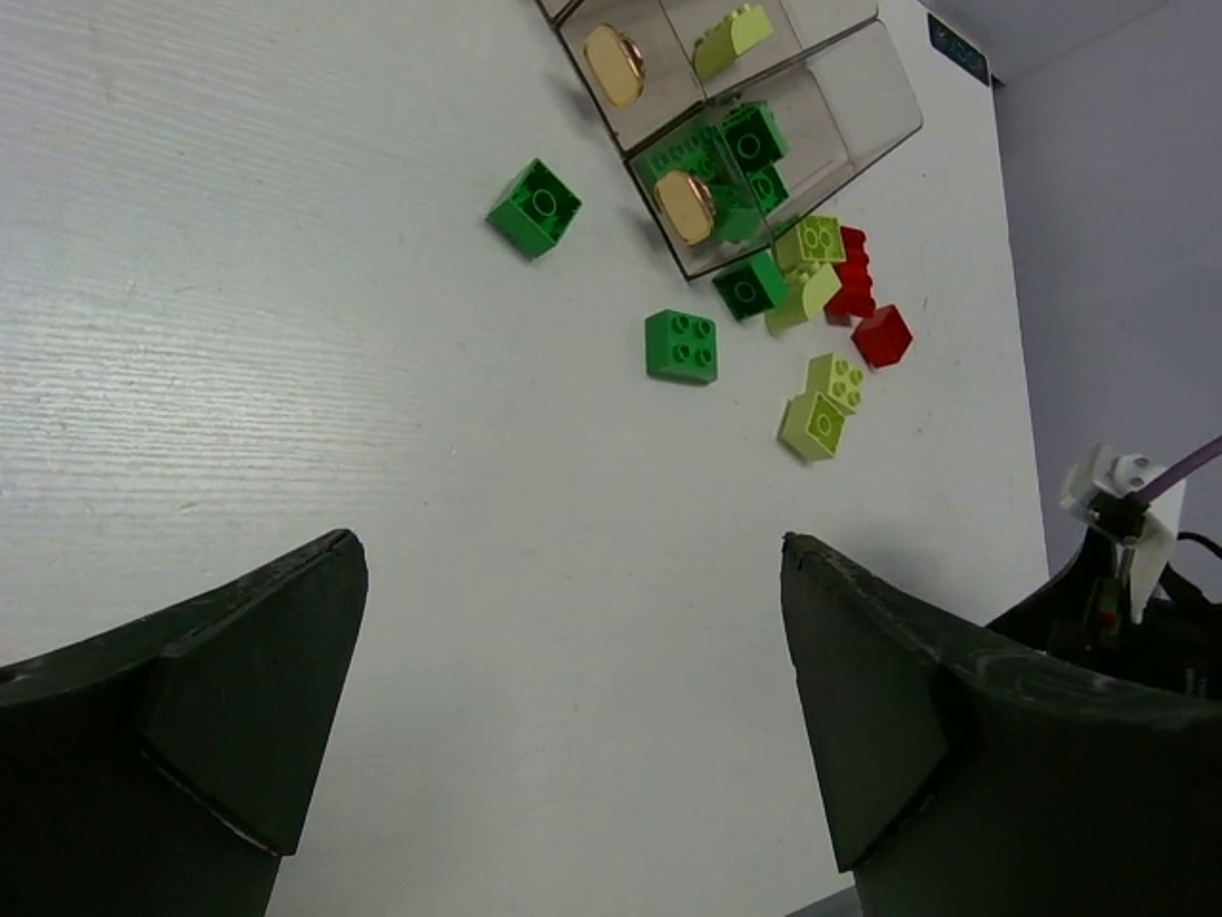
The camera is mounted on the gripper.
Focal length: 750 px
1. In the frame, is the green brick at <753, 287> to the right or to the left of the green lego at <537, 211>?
right
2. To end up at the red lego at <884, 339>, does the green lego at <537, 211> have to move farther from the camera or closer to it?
farther
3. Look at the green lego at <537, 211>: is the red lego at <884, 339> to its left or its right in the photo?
right
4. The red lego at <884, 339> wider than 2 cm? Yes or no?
Yes.
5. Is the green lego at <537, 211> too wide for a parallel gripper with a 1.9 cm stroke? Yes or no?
Yes.
